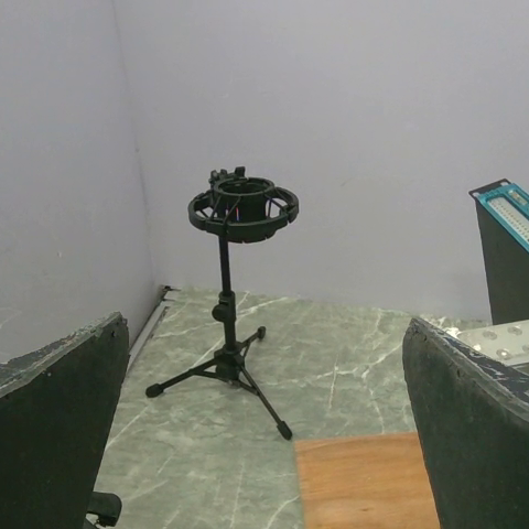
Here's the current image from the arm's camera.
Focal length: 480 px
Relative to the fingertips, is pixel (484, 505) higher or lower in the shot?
Pixel (484, 505) is lower in the shot.

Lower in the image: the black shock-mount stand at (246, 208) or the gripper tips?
In the image, the gripper tips appear lower than the black shock-mount stand at (246, 208).

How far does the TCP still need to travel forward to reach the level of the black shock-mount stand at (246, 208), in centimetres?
Roughly 20.3 cm ahead of the tips.

